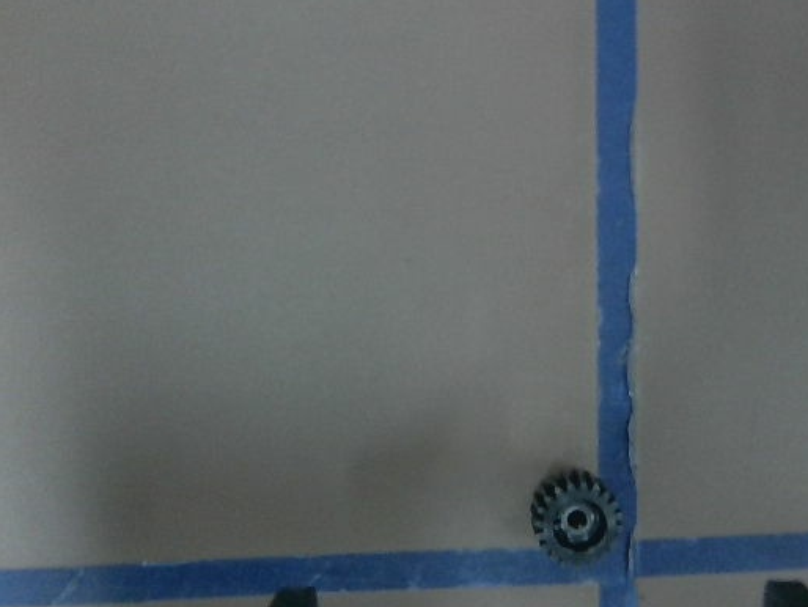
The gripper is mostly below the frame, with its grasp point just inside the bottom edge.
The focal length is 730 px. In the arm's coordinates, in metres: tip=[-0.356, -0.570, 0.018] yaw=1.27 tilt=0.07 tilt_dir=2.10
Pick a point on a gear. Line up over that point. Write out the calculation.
Gear: pixel (574, 511)
Spot straight below the gripper: (523, 553)
Gap right in the image ≈ 0.013 m
Gap up in the image ≈ 0.012 m
Image right, in the arm's axes = (cos(yaw), sin(yaw)) = (cos(1.27), sin(1.27)) = (0.296, 0.955)
Image up, in the arm's axes = (-sin(yaw), cos(yaw)) = (-0.955, 0.296)
Move = gap right * image right + gap up * image up = 0.013 * (0.296, 0.955) + 0.012 * (-0.955, 0.296) = (-0.008, 0.016) m
Goal = tip + move = (-0.356, -0.570) + (-0.008, 0.016) = (-0.364, -0.554) m
Distance to move = sqrt((-0.008)^2 + 0.016^2) = 0.018 m
Lined up before the move (within 0.02 m)? 0.018 < 0.02, so yes
